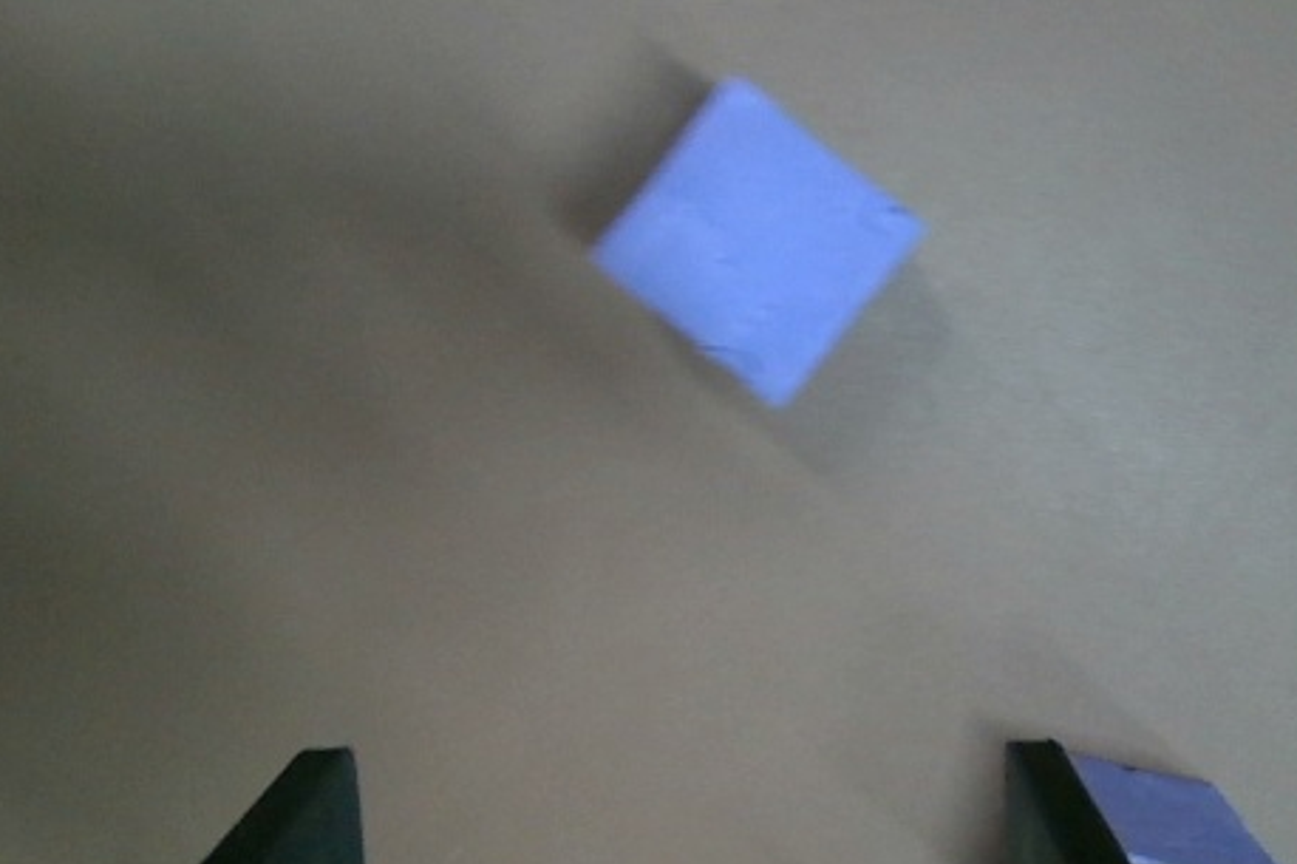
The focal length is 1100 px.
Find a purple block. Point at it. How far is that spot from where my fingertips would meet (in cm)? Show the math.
Where the fingertips would meet: pixel (685, 758), depth ≈ 16.4 cm
Purple block: pixel (754, 242), depth ≈ 27.7 cm
Ahead = object depth - fingertip depth = 27.7 - 16.4 = 11.3 cm
Right of the fingertips ≈ 1.0 cm
Down from the fingertips ≈ -8.9 cm
Straight-line distance = √(ahead² + right² + down²) = √(11.3² + 1.0² + (-8.9)²) = 14.4 cm
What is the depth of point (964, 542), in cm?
34.7
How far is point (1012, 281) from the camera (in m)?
0.335
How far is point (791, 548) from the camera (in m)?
0.346
